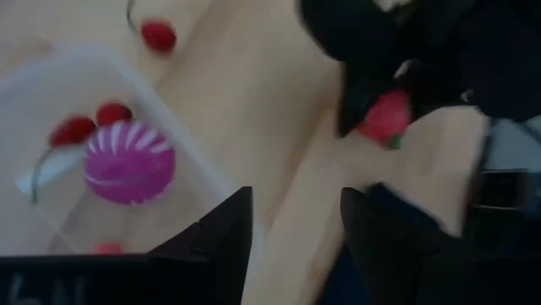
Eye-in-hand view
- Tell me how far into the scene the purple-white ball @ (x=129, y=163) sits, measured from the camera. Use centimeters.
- 16.4 centimeters
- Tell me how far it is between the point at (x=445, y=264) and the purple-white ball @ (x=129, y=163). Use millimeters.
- 164 millimeters
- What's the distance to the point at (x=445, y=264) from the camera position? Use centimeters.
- 5.1 centimeters
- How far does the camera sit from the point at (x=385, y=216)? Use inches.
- 3.0 inches
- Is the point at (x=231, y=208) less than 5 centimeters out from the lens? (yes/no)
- no
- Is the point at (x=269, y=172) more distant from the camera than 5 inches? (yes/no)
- yes
